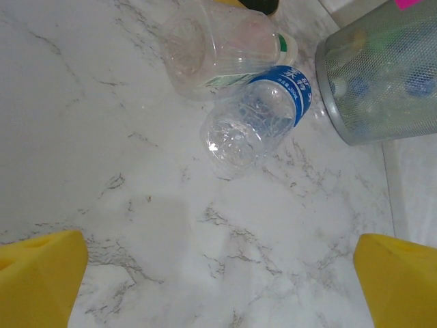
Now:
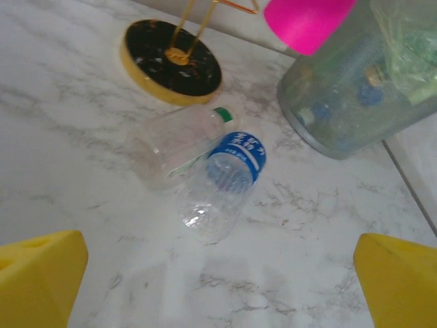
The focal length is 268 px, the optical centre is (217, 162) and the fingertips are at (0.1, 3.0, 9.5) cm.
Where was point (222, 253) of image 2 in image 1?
[232, 193]
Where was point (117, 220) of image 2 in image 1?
[132, 111]
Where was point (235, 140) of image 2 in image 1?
[288, 73]
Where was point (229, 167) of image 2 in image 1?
[276, 100]
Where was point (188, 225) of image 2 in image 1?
[209, 150]
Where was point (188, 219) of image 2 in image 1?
[211, 142]
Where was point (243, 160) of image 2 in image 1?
[293, 97]
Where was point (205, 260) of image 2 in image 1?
[215, 194]
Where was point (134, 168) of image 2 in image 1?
[166, 60]
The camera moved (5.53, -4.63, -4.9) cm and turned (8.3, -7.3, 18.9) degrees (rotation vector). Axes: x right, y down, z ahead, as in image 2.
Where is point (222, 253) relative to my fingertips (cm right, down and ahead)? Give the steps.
In image 1: (232, 193)
Lens distortion: small
With the camera's turn undone = (232, 193) rotated by (-8.3, 7.3, -18.9) degrees = (283, 221)
Disparity in x = 283 − 222 = 61 px
Pixels from centre = 283 − 217 = 66 px
Depth = (focal length × move right − pixels from centre × move ahead) / disparity = (268 × 5.53 − 66 × (-4.9)) / 61 = (1482.04 − (-323.4)) / 61 = 1805.44 / 61 = 29.6 cm
Right of the camera = (x − centre x) × depth / focal length = (222 − 217) × 29.6 / 268 = 0.6 cm
Down from the camera = (y − centre y) × depth / focal length = (253 − 162) × 29.6 / 268 = 10.1 cm
From the fingertips = (right, down, depth) − fingertips = (0.6, 10.1, 29.6) − (0.1, 3.0, 9.5) = (0.5, 7.1, 20.1) cm
Between the fingers? no
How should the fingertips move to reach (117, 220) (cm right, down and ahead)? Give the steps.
In image 1: (132, 111)
Lens distortion: small
With the camera's turn undone = (132, 111) rotated by (-8.3, 7.3, -18.9) degrees = (163, 174)
Disparity in x = 163 − 117 = 46 px
Pixels from centre = 163 − 217 = -54 px
Depth = (focal length × move right − pixels from centre × move ahead) / disparity = (268 × 5.53 − (-54) × (-4.9)) / 46 = (1482.04 − 264.6) / 46 = 1217.44 / 46 = 26.5 cm
Right of the camera = (x − centre x) × depth / focal length = (117 − 217) × 26.5 / 268 = -9.9 cm
Down from the camera = (y − centre y) × depth / focal length = (220 − 162) × 26.5 / 268 = 5.7 cm
From the fingertips = (right, down, depth) − fingertips = (-9.9, 5.7, 26.5) − (0.1, 3.0, 9.5) = (-10.0, 2.7, 17.0) cm
Between the fingers? no
